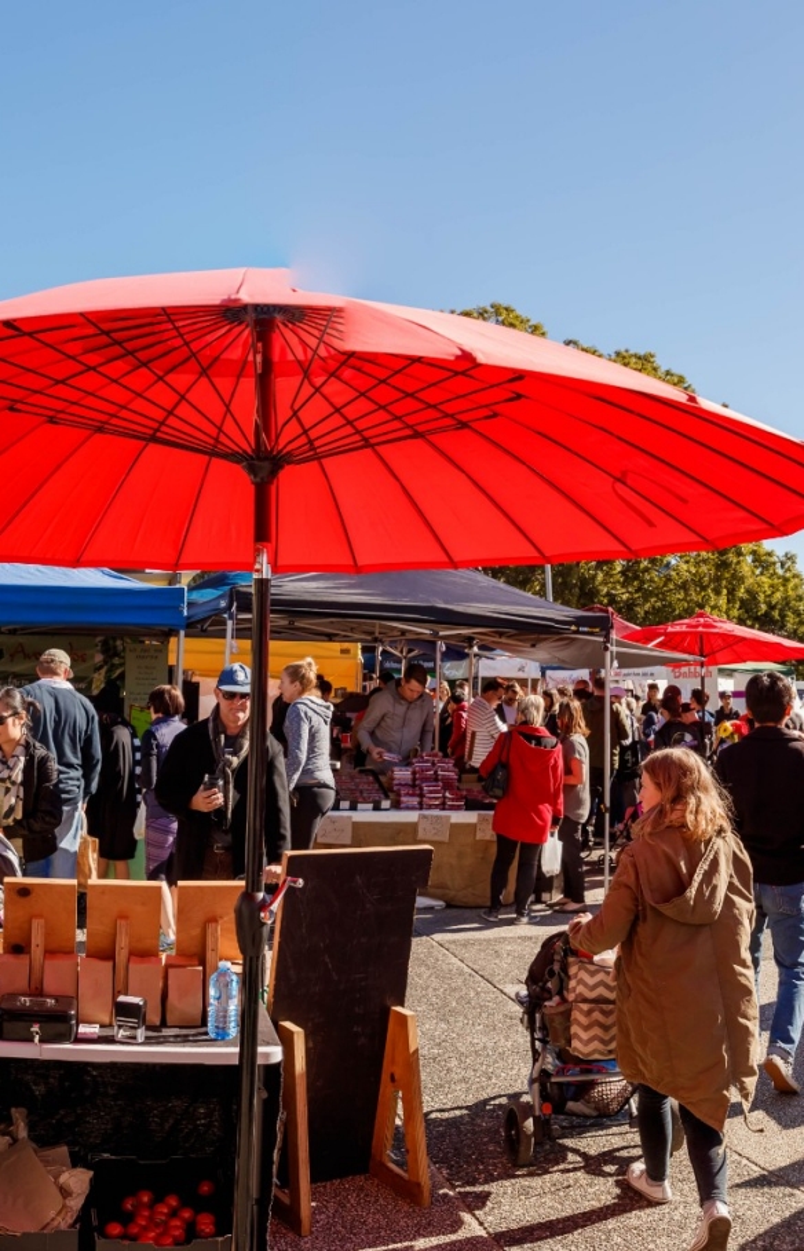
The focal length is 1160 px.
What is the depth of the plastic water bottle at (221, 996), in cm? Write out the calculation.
Edges: (224, 960), (222, 1041)
Actual span ≈ 23.1 cm
Span in pixels = √((224 - 222)² + (1041 - 960)²) = 81 px
Distance from the camera = focal length · actual span / span in pixels = 1160 · 23.1 / 81 = 330.8 cm
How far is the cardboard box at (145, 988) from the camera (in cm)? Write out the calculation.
Edges: (150, 956), (150, 1026)
Actual span ≈ 20.3 cm
Span in pixels = 1026 - 956 = 70 px
Distance from the camera = focal length · actual span / span in pixels = 1160 · 20.3 / 70 = 336.4 cm
